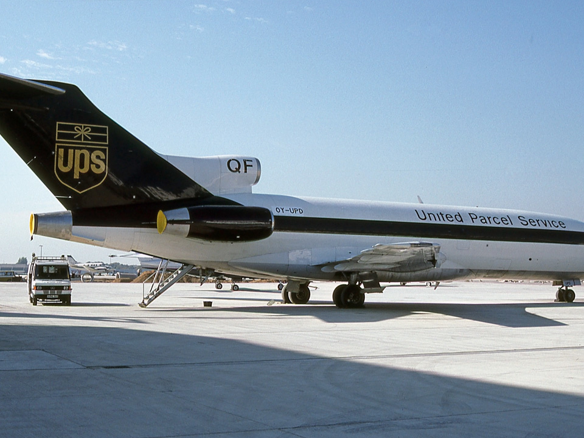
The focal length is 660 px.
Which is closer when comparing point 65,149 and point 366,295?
point 65,149

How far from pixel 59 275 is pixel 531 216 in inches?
769

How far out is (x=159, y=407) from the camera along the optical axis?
21.6 ft

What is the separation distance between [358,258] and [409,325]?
5.30 meters

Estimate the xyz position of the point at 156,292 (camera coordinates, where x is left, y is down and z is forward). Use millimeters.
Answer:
(4825, 2602, 23134)

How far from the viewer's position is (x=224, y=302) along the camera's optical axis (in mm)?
27964

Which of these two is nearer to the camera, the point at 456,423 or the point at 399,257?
the point at 456,423

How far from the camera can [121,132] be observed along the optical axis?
18433 millimetres

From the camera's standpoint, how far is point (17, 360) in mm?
9337

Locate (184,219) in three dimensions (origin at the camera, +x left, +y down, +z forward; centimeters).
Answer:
(308, 1, 1872)

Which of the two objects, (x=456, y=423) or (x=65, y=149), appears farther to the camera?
(x=65, y=149)

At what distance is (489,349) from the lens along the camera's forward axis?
12.1 meters

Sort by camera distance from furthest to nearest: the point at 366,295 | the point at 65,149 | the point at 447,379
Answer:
the point at 366,295 > the point at 65,149 > the point at 447,379

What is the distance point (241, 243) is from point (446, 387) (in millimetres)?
13437

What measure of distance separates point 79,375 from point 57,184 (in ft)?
34.0

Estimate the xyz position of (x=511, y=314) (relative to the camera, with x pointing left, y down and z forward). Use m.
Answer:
(-6.88, 3.01, 20.86)

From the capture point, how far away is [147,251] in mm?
19686

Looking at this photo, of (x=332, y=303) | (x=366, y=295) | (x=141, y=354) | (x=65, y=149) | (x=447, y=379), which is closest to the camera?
(x=447, y=379)

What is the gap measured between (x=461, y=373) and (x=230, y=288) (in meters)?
42.4

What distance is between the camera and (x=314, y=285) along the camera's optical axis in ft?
222

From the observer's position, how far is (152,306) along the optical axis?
24.2m

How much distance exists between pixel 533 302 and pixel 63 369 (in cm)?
2635

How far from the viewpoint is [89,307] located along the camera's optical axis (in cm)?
2347
